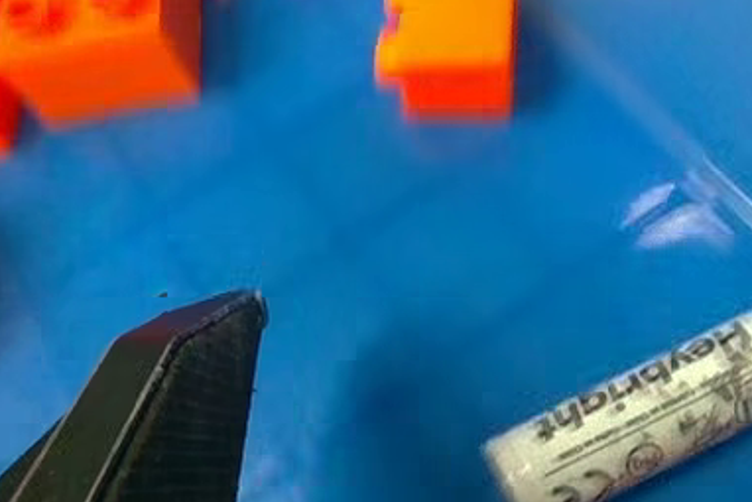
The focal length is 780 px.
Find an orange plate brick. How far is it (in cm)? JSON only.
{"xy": [447, 40], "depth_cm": 13.1}
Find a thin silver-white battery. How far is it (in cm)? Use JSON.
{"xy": [697, 394], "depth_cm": 10.5}
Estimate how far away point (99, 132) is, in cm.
14.6
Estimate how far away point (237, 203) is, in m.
0.135
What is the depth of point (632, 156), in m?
0.132
